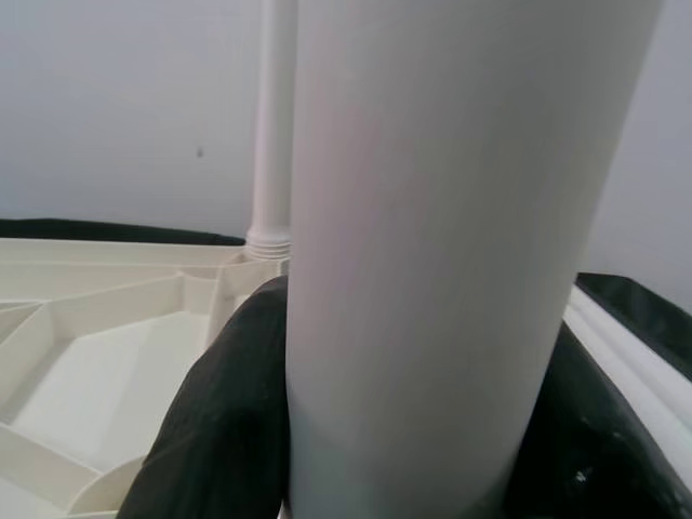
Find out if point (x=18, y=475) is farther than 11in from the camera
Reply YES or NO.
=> NO
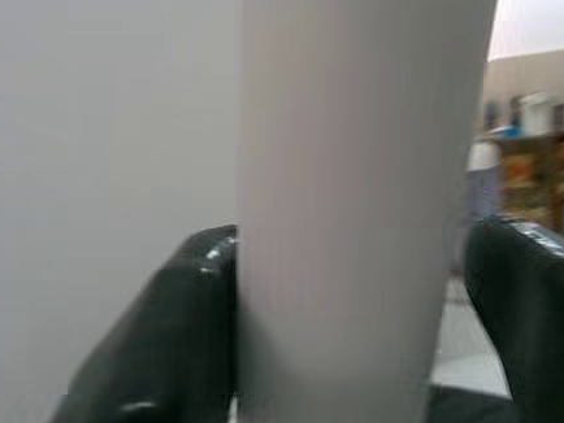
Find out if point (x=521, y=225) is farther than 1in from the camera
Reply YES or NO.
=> YES
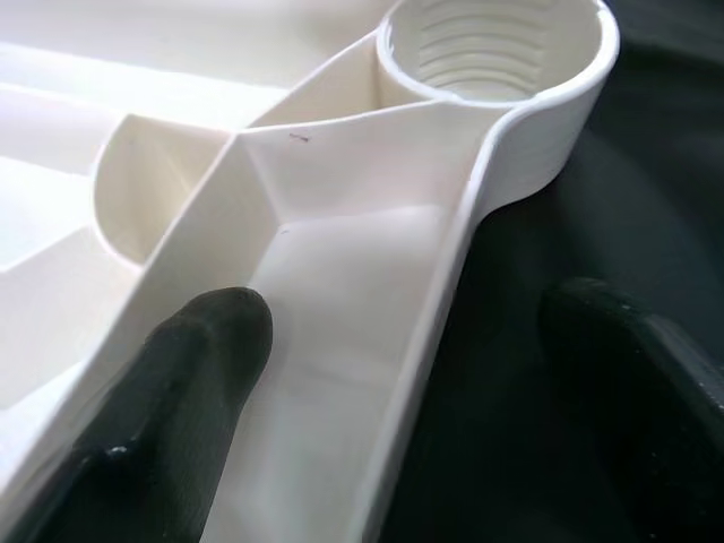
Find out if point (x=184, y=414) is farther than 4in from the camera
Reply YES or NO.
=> NO
